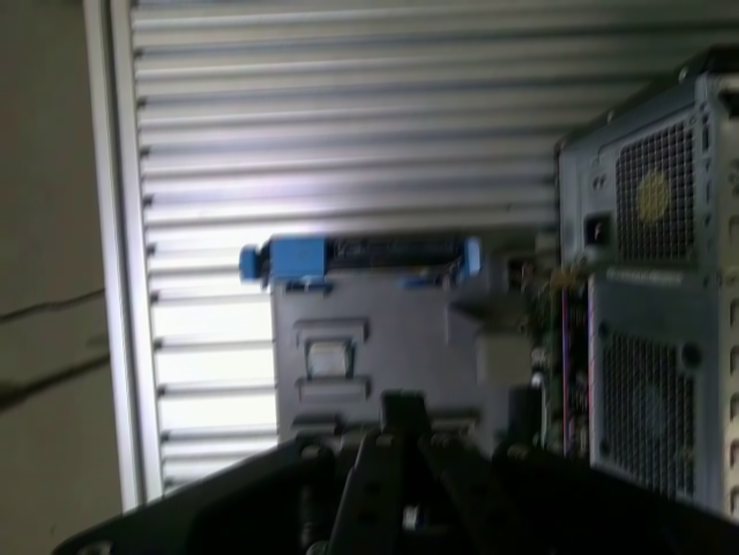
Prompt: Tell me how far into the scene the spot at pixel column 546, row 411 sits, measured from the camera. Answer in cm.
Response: 30.1

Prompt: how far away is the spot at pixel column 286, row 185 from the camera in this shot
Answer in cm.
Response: 37.3

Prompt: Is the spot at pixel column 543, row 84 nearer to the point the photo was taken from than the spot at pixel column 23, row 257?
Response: Yes

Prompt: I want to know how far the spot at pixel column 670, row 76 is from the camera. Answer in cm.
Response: 23.1

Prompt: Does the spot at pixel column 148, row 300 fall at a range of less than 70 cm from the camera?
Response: Yes

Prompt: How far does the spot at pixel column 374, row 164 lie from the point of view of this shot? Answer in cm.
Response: 37.4

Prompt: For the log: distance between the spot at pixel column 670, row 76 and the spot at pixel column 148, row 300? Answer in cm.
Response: 38.7

